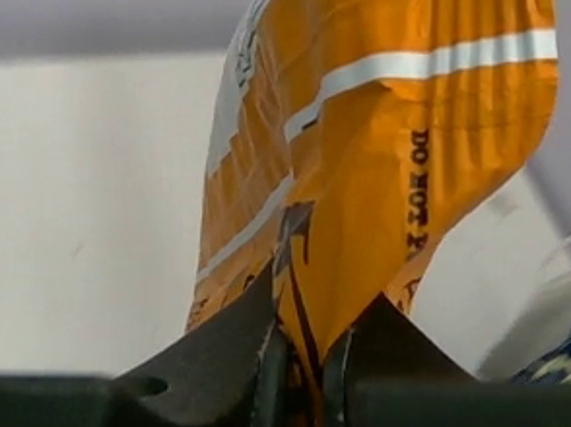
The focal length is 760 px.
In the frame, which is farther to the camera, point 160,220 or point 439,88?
point 160,220

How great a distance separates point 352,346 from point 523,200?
76.8 cm

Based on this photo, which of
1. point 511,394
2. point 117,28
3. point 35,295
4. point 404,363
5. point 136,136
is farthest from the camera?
point 117,28

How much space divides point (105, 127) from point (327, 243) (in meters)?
0.727

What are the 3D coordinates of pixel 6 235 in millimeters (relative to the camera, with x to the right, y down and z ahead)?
(-245, 19, 699)

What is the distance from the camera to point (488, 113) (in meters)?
0.083

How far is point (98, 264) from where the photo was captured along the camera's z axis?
69.5cm

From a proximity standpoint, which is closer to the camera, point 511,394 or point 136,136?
point 511,394

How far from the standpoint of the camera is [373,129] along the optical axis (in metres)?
0.086

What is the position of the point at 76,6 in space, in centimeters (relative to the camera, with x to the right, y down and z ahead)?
(-23.3, -23.3, 86.3)

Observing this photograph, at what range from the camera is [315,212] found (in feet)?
0.303

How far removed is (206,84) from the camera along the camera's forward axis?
845 millimetres

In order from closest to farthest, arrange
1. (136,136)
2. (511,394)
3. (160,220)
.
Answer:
(511,394), (160,220), (136,136)

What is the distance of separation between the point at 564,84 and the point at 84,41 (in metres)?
0.551

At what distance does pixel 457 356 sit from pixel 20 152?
45.6 cm

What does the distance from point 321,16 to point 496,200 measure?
29.35 inches

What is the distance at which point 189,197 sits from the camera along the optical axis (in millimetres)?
752

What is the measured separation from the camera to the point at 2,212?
711 mm

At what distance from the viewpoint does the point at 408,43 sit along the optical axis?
86 mm

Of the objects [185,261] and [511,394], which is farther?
[185,261]

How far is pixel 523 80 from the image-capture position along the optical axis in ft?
0.270

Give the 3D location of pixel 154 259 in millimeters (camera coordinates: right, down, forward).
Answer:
(-117, 40, 707)

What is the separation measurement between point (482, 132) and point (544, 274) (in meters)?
0.720
